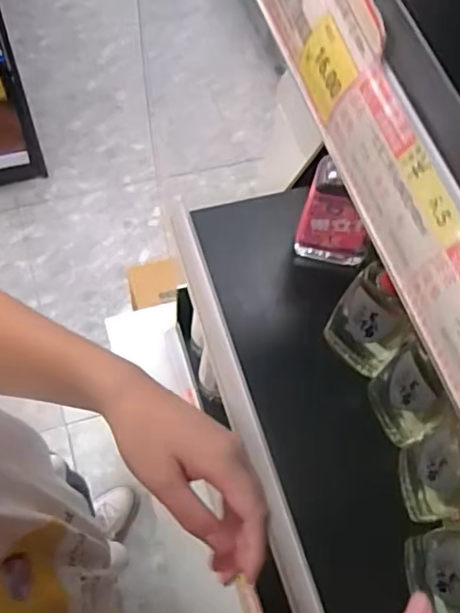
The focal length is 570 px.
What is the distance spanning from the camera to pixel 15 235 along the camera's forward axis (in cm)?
200.9

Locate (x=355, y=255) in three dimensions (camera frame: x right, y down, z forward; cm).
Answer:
(12.1, -4.6, 57.1)

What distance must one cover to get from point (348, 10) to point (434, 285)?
0.095 metres

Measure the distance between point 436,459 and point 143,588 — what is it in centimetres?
130.3

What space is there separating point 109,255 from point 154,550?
103.9 cm

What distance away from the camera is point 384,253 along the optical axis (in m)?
0.183

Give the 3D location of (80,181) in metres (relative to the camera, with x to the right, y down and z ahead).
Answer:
(-0.576, -0.460, 2.200)

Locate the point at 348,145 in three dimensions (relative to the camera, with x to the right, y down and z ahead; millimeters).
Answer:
(38, -51, 195)

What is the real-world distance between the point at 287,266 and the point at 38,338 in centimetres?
27.3

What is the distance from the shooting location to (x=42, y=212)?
82.89 inches

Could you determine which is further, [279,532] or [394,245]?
[279,532]

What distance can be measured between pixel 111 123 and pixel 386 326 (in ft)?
7.144

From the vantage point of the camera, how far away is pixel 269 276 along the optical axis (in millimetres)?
604

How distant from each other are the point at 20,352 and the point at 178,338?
1.420ft

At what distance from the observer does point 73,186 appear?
7.174ft

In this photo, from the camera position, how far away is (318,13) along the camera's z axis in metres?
0.206

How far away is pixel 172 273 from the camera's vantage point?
1211 millimetres

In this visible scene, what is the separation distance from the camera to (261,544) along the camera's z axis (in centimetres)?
36.5

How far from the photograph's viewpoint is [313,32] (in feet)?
0.675
